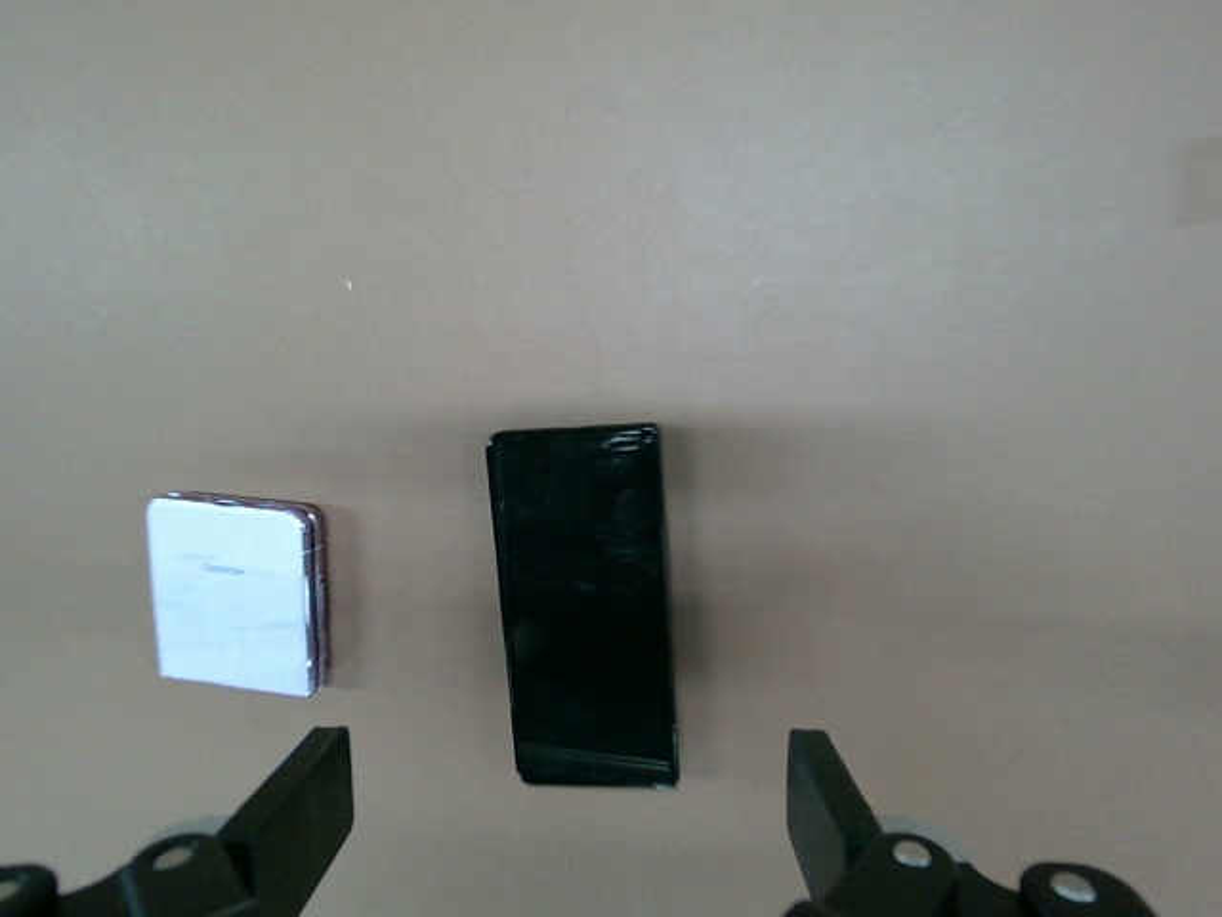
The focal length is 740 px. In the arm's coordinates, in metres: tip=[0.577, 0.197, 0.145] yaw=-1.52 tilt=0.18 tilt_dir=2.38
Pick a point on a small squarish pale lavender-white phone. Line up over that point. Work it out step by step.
Small squarish pale lavender-white phone: at (235, 595)
Spot straight below the gripper: (634, 553)
Offset right in the picture: about -0.175 m
Offset up in the picture: about -0.022 m
Picture right, in the arm's axes = (cos(yaw), sin(yaw)) = (cos(-1.52), sin(-1.52)) = (0.051, -0.999)
Picture up, in the arm's axes = (-sin(yaw), cos(yaw)) = (0.999, 0.051)
Move = offset right * picture right + offset up * picture up = -0.175 * (0.051, -0.999) + (-0.022) * (0.999, 0.051) = (-0.031, 0.174) m
New position = tip + move = (0.577, 0.197) + (-0.031, 0.174) = (0.546, 0.371) m
Length of the move = sqrt((-0.031)^2 + 0.174^2) = 0.177 m
Already lined up (within 0.02 m)? 0.177 >= 0.02, so no
